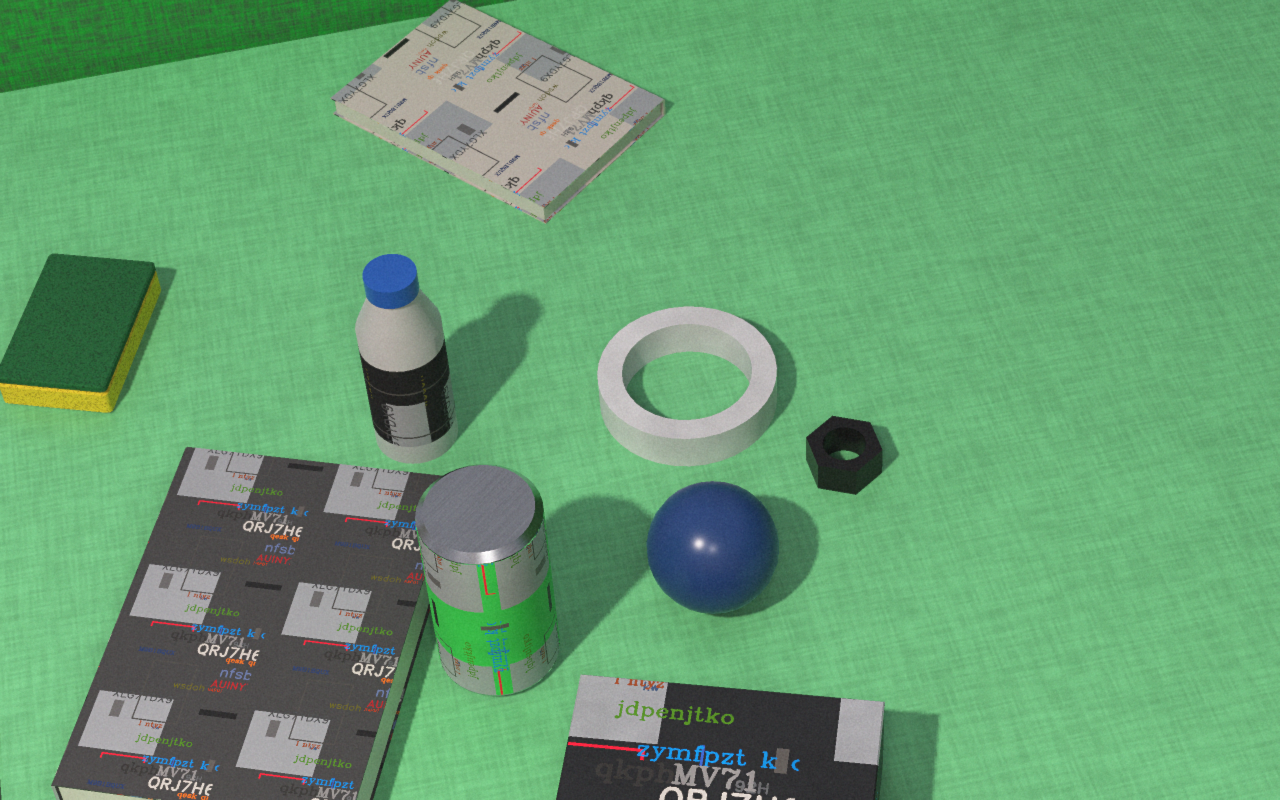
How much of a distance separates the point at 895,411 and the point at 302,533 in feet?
1.154

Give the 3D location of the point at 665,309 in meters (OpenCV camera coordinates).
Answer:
(0.015, -0.054, 1.556)

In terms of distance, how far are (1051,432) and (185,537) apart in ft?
1.630

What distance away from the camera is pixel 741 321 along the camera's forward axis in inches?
60.88

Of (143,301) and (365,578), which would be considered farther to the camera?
(143,301)

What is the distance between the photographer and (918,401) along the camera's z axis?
1529 mm

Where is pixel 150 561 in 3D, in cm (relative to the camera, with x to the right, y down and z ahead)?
(-27.0, 8.9, 143.9)

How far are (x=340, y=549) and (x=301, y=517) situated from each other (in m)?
0.034

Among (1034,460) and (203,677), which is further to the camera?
(1034,460)

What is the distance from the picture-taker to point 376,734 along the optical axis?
4.447 feet

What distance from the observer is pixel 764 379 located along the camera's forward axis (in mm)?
1515

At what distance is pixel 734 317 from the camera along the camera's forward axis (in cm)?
154.9

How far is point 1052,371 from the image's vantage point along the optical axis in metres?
1.540

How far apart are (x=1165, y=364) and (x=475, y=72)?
0.497m

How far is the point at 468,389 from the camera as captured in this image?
5.097ft

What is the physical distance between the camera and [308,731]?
1.358m

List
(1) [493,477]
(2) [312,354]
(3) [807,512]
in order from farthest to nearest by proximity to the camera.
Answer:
(2) [312,354] > (3) [807,512] > (1) [493,477]
